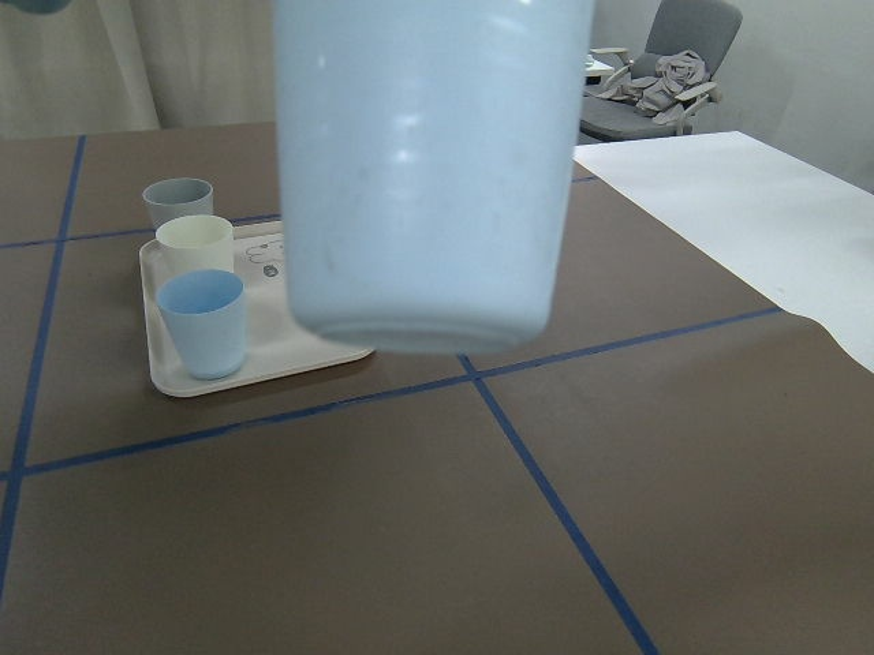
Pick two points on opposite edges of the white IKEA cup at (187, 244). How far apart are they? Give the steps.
Real size ≈ 6.9 cm
Edge pixels: (161, 247), (233, 241)
Size in the image = √((233 − 161)² + (247 − 241)²) = 72 px
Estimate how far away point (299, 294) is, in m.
0.177
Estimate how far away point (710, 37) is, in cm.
259.0
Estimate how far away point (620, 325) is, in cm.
70.7
